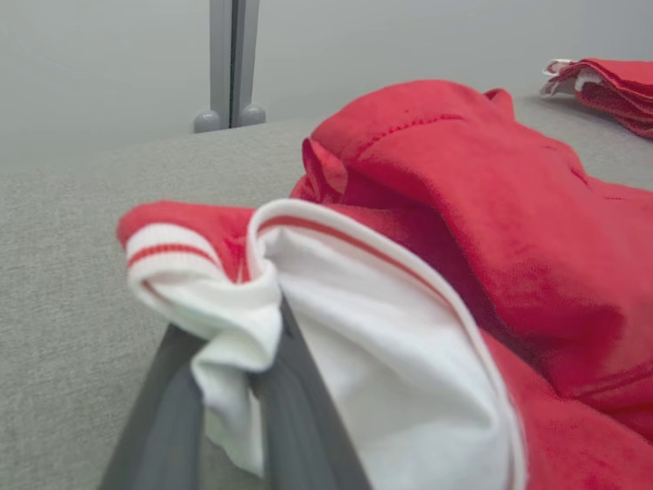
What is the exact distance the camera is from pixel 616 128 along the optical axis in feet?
1.273

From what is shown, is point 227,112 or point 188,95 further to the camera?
point 227,112

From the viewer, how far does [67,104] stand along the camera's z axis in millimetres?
476

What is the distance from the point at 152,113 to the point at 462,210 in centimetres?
52.3

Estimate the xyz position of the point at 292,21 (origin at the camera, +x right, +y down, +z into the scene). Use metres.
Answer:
(-0.044, -0.293, 0.561)

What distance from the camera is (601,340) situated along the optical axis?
0.412 feet

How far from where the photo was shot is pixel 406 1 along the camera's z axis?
622 millimetres

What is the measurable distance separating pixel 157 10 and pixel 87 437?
0.490m

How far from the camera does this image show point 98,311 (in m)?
0.166

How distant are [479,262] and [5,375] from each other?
0.164m

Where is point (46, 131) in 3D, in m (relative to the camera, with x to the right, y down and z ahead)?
(-0.348, -0.144, 0.481)

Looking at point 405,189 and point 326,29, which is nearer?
point 405,189

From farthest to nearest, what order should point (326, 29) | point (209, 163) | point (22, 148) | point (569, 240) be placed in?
point (326, 29) > point (22, 148) > point (209, 163) > point (569, 240)

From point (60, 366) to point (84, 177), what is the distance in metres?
0.144

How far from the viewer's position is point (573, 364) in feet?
0.431

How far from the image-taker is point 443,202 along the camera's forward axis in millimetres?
122

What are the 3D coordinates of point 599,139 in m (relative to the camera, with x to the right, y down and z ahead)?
(0.205, -0.080, 0.364)

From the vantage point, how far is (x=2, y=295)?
16.5cm

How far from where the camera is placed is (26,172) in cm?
25.0

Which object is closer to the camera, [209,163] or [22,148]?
[209,163]

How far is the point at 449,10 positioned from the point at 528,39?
194mm

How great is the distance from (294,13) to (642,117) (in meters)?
0.391

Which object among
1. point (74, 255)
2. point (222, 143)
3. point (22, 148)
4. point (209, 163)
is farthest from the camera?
point (22, 148)
